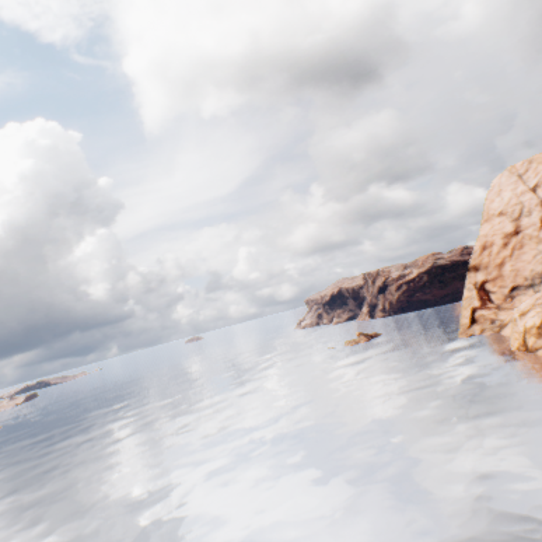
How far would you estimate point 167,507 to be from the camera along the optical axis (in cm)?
4183

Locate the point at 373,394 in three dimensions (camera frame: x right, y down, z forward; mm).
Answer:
(12250, 15115, 63189)

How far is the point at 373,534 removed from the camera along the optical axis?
30.7m

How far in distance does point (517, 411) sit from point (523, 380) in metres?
9.86

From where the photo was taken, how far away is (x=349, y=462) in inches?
1669

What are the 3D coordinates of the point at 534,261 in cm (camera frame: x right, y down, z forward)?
(4481, -276, 8667)

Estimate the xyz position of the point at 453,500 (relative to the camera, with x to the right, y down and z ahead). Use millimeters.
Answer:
(10838, 13898, 32547)

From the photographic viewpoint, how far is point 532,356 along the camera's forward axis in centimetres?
6245

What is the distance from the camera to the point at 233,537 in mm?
33968

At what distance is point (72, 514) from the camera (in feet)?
149

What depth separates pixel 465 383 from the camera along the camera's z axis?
190 ft

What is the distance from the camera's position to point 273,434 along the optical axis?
55.9 metres

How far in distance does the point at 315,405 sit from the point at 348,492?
91.2ft

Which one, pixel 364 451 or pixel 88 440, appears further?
pixel 88 440

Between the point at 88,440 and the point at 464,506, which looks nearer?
the point at 464,506

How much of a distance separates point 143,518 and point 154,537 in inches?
175

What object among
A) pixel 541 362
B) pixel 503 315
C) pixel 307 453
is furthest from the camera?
pixel 503 315

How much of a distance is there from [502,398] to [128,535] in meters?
36.6

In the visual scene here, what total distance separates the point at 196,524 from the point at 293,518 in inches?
315

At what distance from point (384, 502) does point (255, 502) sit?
1031 centimetres

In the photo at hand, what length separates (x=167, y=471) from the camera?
51762mm

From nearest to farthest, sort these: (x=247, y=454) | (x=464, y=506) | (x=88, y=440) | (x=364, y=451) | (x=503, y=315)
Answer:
1. (x=464, y=506)
2. (x=364, y=451)
3. (x=247, y=454)
4. (x=88, y=440)
5. (x=503, y=315)

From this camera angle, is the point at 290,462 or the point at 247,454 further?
the point at 247,454
